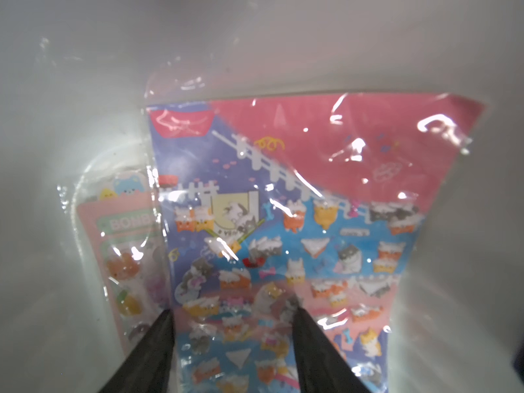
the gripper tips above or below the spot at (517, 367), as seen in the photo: above
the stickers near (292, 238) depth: 0.09 m
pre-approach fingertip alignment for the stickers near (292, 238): right: 0.02 m, up: 0.03 m
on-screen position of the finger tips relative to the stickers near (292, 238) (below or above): below
